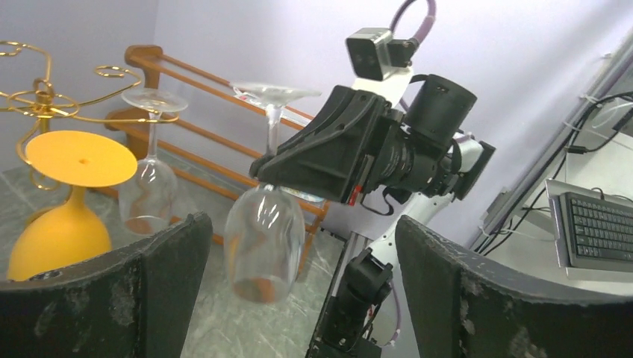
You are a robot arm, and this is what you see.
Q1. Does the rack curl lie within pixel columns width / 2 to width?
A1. No.

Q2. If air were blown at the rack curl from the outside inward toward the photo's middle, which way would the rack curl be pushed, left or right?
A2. Right.

